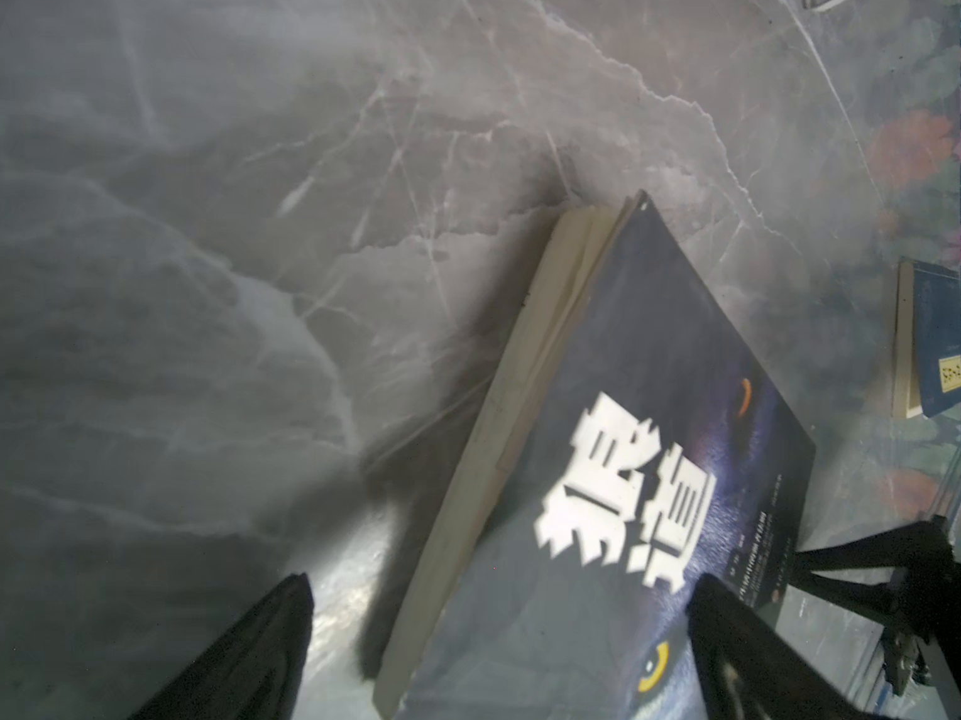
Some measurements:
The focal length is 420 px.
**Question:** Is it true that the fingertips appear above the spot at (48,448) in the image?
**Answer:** No.

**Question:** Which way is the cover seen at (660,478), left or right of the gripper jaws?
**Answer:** Aligning the TCP with the cover seen at (660,478) requires a shift to the right.

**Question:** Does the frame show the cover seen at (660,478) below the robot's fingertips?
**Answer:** No.

